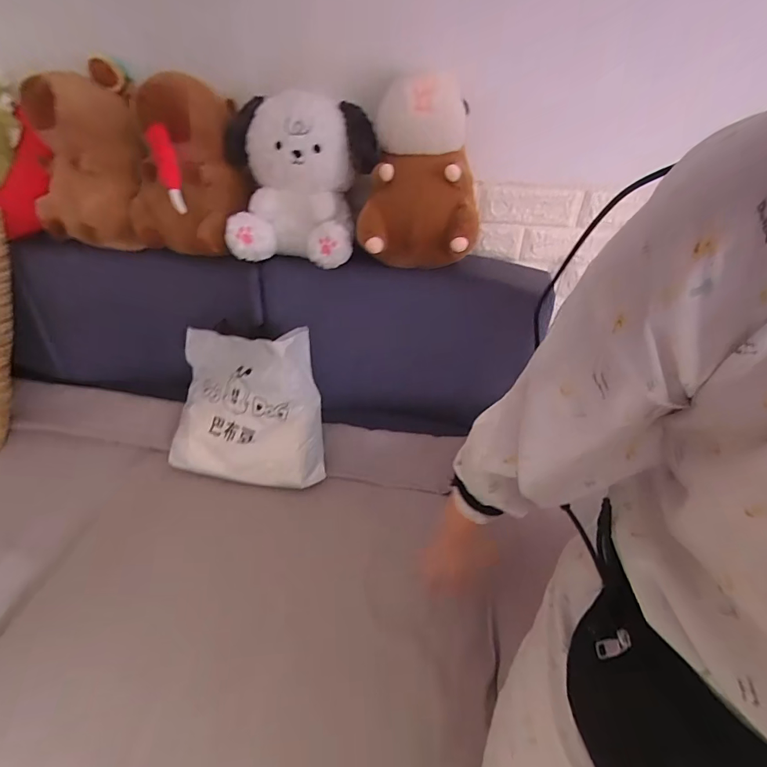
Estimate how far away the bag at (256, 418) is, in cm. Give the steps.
Endpoints: (297, 327), (297, 489)
Physical size ≈ 31.8 cm
Size in pixels = 489 − 327 = 162 px
Focal length ≈ 410 px
Depth = focal length × physical size / size in pixels = 410 × 31.8 / 162 = 80.5 cm
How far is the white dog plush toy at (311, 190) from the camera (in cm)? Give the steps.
Endpoints: (317, 93), (317, 266)
Physical size ≈ 29.4 cm
Size in pixels = 266 − 93 = 173 px
Depth = focal length × physical size / size in pixels = 410 × 29.4 / 173 = 69.7 cm
